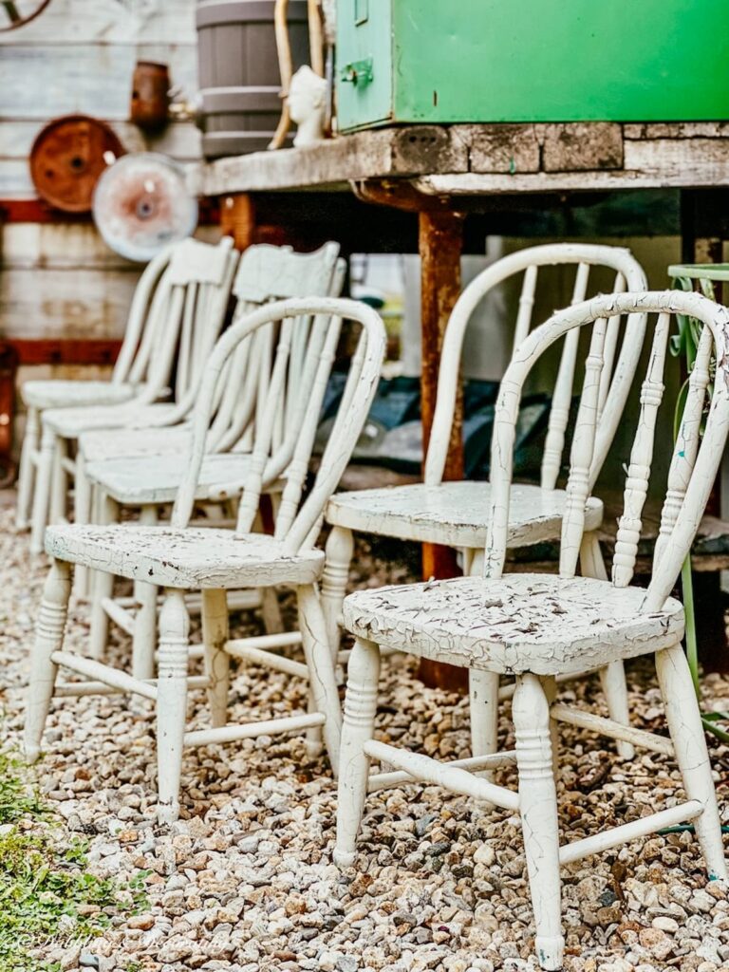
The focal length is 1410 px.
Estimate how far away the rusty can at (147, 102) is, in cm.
592.6
